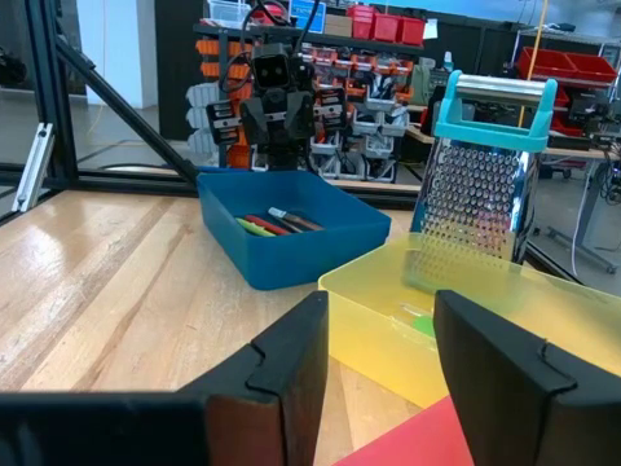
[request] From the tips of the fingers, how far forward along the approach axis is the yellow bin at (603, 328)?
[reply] 22.8 cm.
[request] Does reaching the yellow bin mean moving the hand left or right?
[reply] Right.
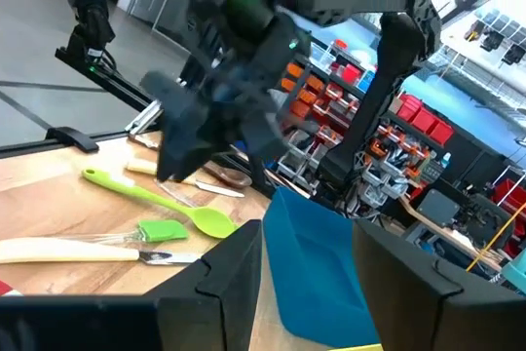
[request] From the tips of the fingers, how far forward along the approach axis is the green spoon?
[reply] 30.7 cm.
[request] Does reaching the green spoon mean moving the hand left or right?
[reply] Left.
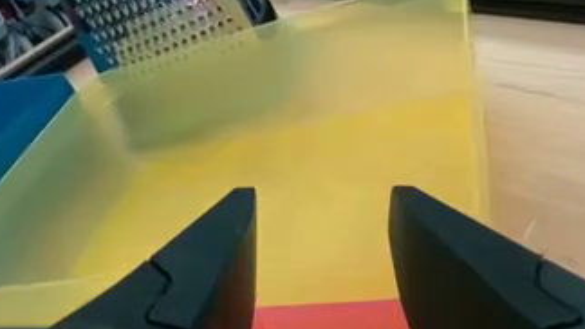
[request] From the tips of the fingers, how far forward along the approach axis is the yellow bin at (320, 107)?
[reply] 24.8 cm.
